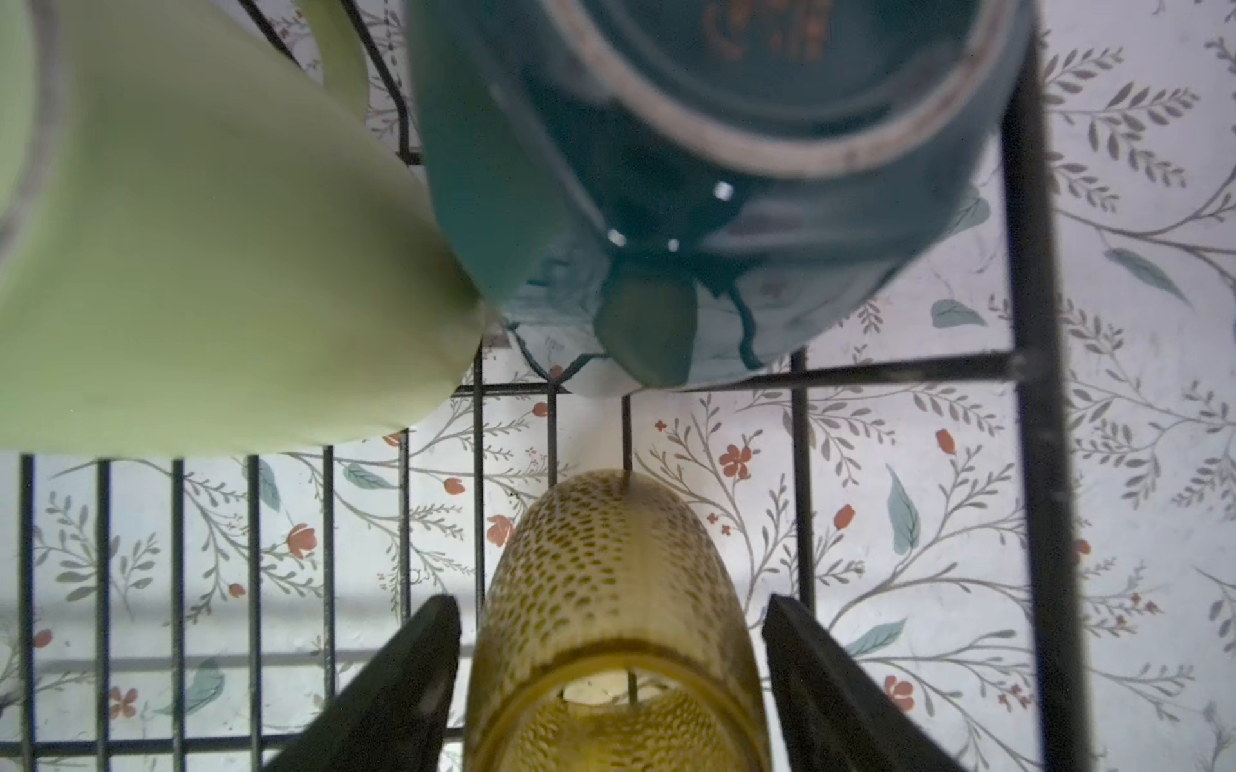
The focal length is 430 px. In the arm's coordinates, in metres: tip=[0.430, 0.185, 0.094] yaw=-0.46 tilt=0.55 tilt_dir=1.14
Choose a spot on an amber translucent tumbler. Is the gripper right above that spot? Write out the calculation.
Amber translucent tumbler: at (586, 634)
Going straight down, the gripper lands at: (612, 528)
Gap right in the image ~ -0.003 m
Gap up in the image ~ 0.010 m (measured in the arm's xy plane; from this camera angle, the point appears below the landing spot)
Image right, in the arm's axes = (cos(yaw), sin(yaw)) = (cos(-0.46), sin(-0.46)) = (0.896, -0.444)
Image up, in the arm's axes = (-sin(yaw), cos(yaw)) = (0.444, 0.896)
Move = gap right * image right + gap up * image up = -0.003 * (0.896, -0.444) + 0.010 * (0.444, 0.896) = (0.002, 0.010) m
Target = tip + move = (0.430, 0.185) + (0.002, 0.010) = (0.432, 0.195) m
Length of the move = sqrt(0.002**2 + 0.010**2) = 0.010 m
Lined up (within 0.02 m)? 0.010 < 0.02, so yes
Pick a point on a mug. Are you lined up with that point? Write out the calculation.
Mug: at (242, 303)
Going straight down, the gripper lands at: (612, 528)
Gap right in the image ~ -0.052 m
Gap up in the image ~ 0.057 m
Image right, in the arm's axes = (cos(yaw), sin(yaw)) = (cos(-0.46), sin(-0.46)) = (0.896, -0.444)
Image up, in the arm's axes = (-sin(yaw), cos(yaw)) = (0.444, 0.896)
Move = gap right * image right + gap up * image up = -0.052 * (0.896, -0.444) + 0.057 * (0.444, 0.896) = (-0.021, 0.074) m
Target = tip + move = (0.430, 0.185) + (-0.021, 0.074) = (0.409, 0.259) m
Length of the move = sqrt((-0.021)**2 + 0.074**2) = 0.077 m
Lined up (within 0.02 m)? 0.077 >= 0.02, so no
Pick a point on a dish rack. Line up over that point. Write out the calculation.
Dish rack: at (1027, 365)
Going straight down, the gripper lands at: (612, 528)
Gap right in the image ~ 0.057 m
Gap up in the image ~ 0.048 m
Image right, in the arm's axes = (cos(yaw), sin(yaw)) = (cos(-0.46), sin(-0.46)) = (0.896, -0.444)
Image up, in the arm's axes = (-sin(yaw), cos(yaw)) = (0.444, 0.896)
Move = gap right * image right + gap up * image up = 0.057 * (0.896, -0.444) + 0.048 * (0.444, 0.896) = (0.072, 0.018) m
Target = tip + move = (0.430, 0.185) + (0.072, 0.018) = (0.502, 0.203) m
Length of the move = sqrt(0.072**2 + 0.018**2) = 0.074 m
Lined up before moving (within 0.02 m)? 0.074 >= 0.02, so no
